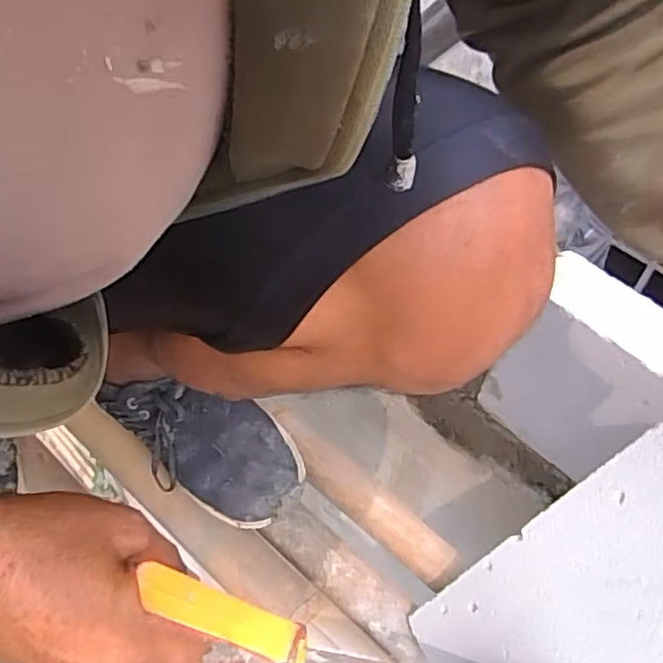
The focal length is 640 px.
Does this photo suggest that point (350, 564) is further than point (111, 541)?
Yes

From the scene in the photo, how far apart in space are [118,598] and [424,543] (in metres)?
0.363

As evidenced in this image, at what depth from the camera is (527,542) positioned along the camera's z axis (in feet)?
1.469

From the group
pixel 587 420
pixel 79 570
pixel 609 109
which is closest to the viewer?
pixel 79 570

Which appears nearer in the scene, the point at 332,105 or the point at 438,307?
the point at 332,105

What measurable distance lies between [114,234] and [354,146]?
0.099 metres

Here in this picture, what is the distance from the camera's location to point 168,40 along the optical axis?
20.1 centimetres

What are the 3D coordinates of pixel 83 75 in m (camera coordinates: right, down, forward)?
(-0.073, -0.073, 0.203)

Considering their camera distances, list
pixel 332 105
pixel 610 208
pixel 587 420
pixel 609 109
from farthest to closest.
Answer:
pixel 587 420 → pixel 610 208 → pixel 609 109 → pixel 332 105

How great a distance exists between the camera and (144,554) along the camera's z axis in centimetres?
28.3

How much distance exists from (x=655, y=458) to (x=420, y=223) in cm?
25.2

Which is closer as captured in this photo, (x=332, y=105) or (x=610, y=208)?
(x=332, y=105)

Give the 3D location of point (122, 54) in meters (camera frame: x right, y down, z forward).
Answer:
(-0.061, -0.078, 0.203)

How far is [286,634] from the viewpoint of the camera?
32.7 centimetres

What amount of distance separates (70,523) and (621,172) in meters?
0.306

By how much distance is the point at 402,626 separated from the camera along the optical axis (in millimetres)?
518

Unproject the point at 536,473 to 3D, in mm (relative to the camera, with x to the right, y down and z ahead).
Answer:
(244, 173, 731)

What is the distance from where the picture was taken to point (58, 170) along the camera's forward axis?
0.220m

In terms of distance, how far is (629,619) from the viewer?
36.2 centimetres

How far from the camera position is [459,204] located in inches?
10.44

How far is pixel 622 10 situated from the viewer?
298 millimetres

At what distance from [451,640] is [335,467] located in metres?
0.206

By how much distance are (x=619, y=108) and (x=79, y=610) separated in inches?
12.84
